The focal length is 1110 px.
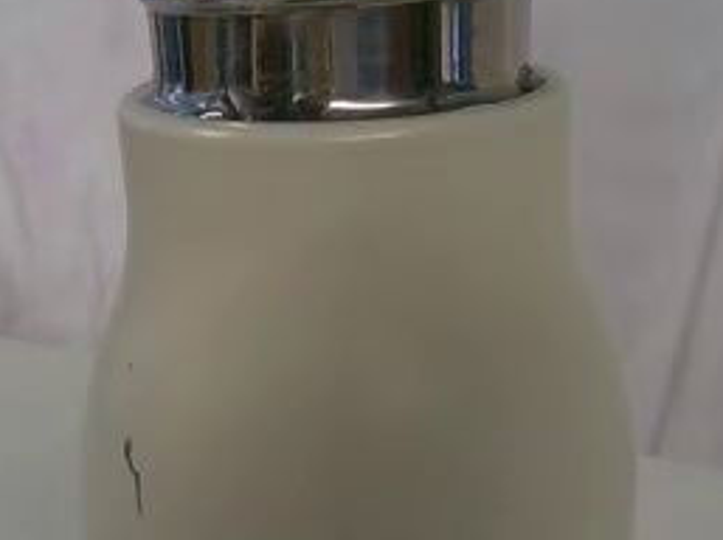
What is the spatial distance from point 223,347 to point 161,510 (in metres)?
0.02

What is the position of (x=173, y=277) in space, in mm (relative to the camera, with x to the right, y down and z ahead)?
(-19, 1, 111)

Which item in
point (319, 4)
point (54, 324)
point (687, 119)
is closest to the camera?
point (319, 4)

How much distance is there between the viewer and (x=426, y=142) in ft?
0.35

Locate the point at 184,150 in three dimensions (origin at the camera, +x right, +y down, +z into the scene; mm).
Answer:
(-17, -11, 108)

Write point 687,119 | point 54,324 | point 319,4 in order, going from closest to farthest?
point 319,4 → point 687,119 → point 54,324

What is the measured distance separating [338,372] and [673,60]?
391 mm

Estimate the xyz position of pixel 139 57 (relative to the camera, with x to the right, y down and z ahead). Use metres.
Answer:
(-0.113, -0.106, 0.579)

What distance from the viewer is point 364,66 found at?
0.11 m

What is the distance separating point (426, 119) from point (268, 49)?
0.053 ft

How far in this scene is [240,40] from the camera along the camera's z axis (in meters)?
0.11

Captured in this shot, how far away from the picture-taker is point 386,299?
10.6 cm

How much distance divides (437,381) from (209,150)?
31 millimetres

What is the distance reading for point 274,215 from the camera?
0.11 m

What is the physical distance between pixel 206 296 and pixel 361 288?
1.6cm

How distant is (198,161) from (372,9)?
0.02m

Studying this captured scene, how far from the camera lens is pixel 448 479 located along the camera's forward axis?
109 mm

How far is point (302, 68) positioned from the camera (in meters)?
0.11

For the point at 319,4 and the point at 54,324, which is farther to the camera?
the point at 54,324

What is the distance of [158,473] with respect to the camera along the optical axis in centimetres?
11.2

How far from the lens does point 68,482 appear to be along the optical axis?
448 mm
